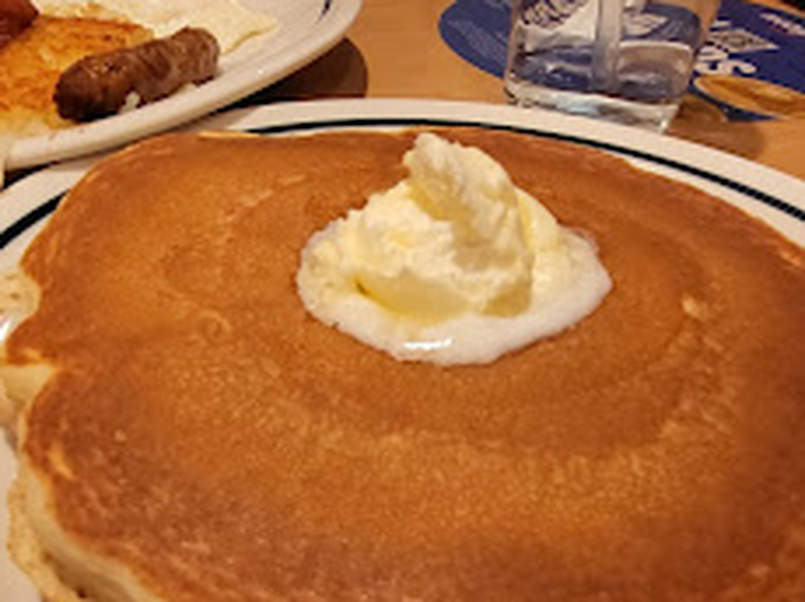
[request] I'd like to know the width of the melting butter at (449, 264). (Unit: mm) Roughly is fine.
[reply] 58
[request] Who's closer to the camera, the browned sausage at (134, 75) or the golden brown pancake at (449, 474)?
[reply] golden brown pancake
